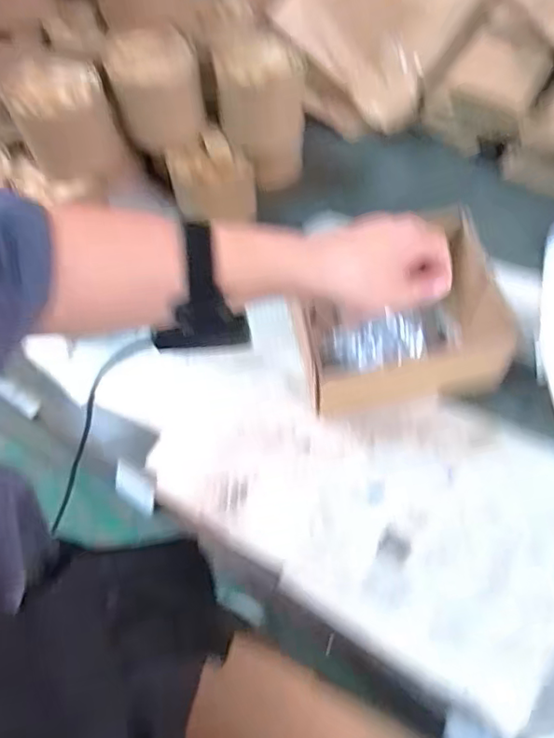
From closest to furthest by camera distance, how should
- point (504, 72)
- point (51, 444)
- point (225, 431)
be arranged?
point (225, 431)
point (504, 72)
point (51, 444)

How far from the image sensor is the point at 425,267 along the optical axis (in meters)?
0.425

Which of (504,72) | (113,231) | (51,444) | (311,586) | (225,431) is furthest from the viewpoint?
(51,444)

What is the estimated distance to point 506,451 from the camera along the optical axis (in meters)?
0.543

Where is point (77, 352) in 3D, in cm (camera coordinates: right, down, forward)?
(-21.4, -1.8, 62.9)

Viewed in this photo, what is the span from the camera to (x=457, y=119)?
2.367 ft

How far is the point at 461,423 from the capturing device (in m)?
0.558

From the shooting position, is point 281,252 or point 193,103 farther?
point 193,103

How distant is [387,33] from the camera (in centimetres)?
83.7

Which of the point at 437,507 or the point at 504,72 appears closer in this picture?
the point at 437,507

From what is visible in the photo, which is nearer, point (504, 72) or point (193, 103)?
point (193, 103)

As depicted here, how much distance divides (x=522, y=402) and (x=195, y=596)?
37.7 cm

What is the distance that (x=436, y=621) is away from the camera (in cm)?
48.4

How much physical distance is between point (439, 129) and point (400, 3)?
220mm

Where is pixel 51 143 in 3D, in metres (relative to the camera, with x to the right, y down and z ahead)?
(-0.224, -0.225, 0.582)

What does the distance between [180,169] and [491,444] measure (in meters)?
0.434

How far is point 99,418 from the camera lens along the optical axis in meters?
0.568

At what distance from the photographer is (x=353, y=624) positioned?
483 millimetres

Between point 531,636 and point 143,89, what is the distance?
600 millimetres

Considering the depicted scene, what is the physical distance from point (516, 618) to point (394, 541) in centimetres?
11.2

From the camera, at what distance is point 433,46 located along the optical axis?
0.850 metres

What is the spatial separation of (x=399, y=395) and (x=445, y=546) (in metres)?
0.142

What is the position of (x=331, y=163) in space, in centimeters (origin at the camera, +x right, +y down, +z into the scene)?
(7.2, -27.1, 76.9)
